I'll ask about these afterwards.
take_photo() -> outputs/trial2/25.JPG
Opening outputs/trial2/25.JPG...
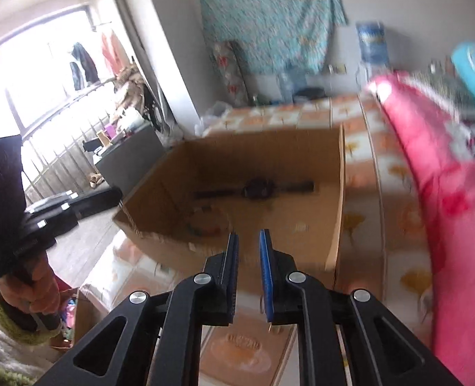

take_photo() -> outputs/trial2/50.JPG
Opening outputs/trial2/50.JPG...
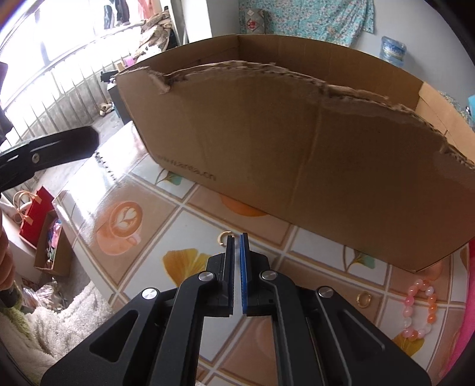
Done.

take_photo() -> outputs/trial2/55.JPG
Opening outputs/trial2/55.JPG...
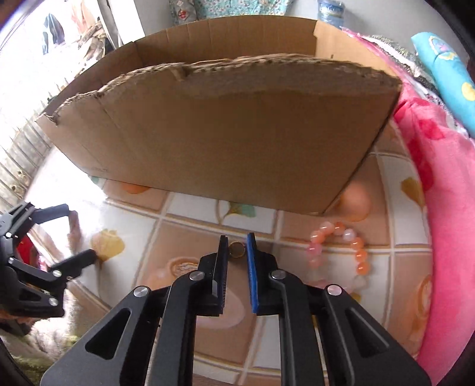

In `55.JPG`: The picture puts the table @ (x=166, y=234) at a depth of 140 millimeters.
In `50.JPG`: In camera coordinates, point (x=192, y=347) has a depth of 44 millimeters.
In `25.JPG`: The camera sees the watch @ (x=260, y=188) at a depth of 367 millimeters.
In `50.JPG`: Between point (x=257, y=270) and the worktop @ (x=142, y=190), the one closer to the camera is point (x=257, y=270).
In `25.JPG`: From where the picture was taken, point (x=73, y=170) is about 1977 millimeters away.
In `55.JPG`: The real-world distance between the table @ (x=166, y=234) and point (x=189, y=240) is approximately 21 millimeters.
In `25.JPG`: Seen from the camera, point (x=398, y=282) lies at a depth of 171 millimeters.
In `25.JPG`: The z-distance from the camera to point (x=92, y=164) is 2179 millimeters.
